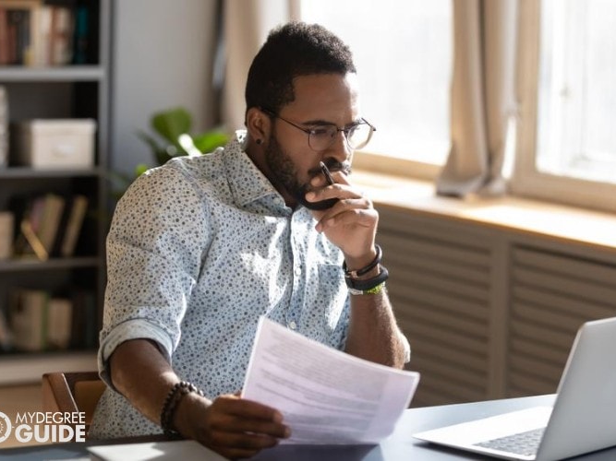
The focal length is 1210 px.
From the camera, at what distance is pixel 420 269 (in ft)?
13.0

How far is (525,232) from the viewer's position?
3.54 metres

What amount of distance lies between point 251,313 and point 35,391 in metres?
2.66

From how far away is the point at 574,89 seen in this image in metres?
3.93

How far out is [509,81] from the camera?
13.0 ft

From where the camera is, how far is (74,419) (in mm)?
2057

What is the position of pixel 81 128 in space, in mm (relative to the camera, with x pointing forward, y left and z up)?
(4631, 862, 389)

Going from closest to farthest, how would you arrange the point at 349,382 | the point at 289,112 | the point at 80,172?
1. the point at 349,382
2. the point at 289,112
3. the point at 80,172

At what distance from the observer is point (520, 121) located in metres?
4.05

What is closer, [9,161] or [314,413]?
[314,413]

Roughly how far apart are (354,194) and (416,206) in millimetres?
1903

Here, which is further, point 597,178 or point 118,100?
point 118,100

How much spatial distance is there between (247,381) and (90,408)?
31.4 inches

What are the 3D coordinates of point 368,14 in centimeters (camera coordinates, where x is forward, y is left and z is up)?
(479, -24, 85)

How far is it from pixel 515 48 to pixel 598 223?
70cm

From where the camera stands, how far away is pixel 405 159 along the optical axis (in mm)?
4584

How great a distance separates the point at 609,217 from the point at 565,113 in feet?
1.39

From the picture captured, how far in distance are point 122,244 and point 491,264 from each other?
1.91m

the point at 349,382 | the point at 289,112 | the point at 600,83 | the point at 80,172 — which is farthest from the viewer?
the point at 80,172

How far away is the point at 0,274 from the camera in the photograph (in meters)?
4.83

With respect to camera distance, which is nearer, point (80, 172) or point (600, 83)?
point (600, 83)

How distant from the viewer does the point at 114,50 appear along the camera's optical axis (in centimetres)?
474

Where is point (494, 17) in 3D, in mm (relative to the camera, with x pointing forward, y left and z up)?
(3910, -602, 690)
